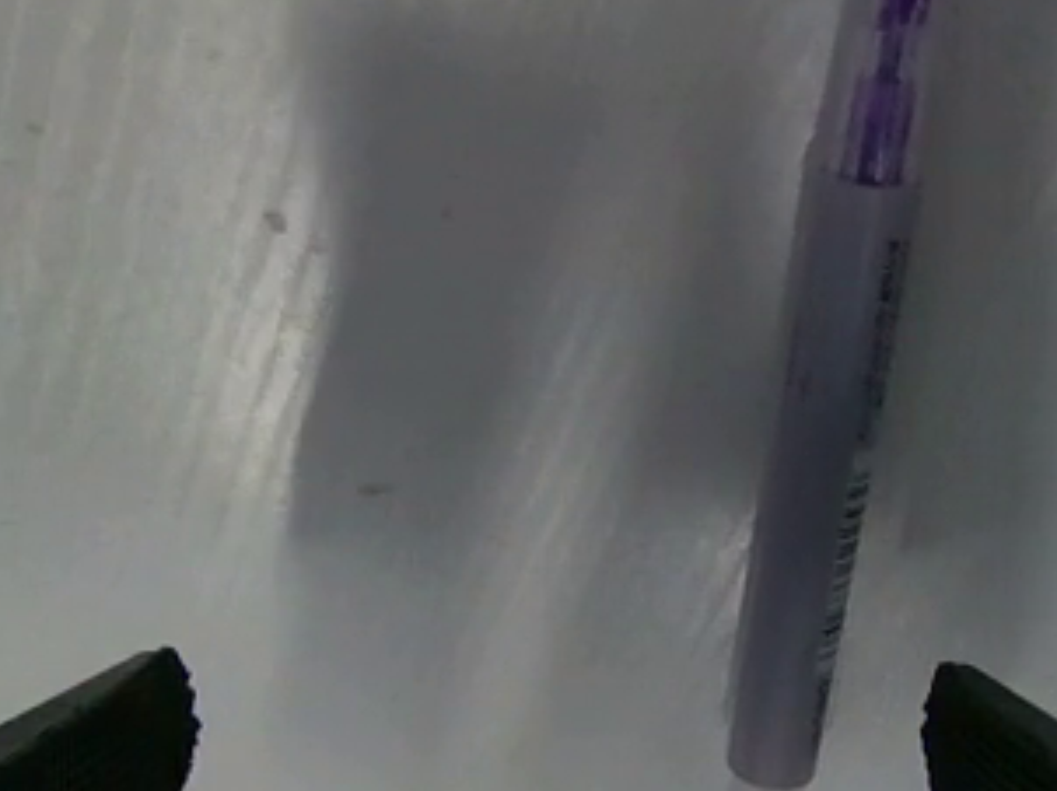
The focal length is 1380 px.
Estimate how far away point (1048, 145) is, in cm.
14.1
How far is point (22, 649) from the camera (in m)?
0.179
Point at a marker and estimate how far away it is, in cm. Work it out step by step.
Location: (862, 204)
Edges: (789, 353), (886, 369)
Size in the image = sqrt((886 - 789)^2 + (369 - 353)^2) = 98 px
True size: about 1.1 cm
Distance from the camera = focal length * true size / size in the image = 1380 * 1.1 / 98 = 15.5 cm
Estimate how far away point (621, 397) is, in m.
0.157
